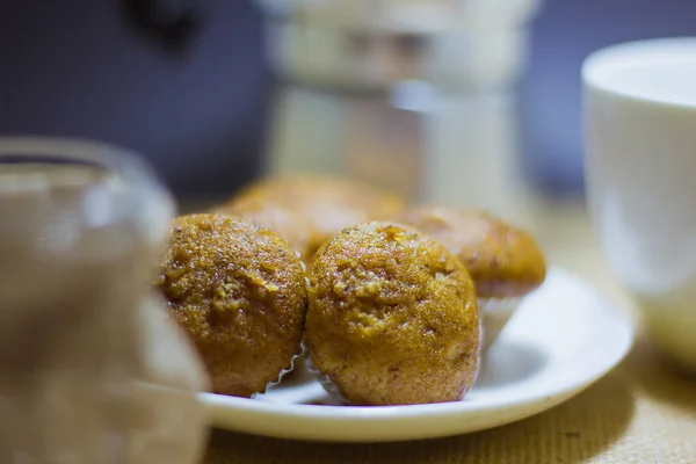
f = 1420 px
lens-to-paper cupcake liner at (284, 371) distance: 16.5 inches
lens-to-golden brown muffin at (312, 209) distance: 20.0 inches
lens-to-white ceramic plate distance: 16.0 inches
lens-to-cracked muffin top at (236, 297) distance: 16.2 inches
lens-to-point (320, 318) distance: 16.0 inches
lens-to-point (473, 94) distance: 25.7 inches
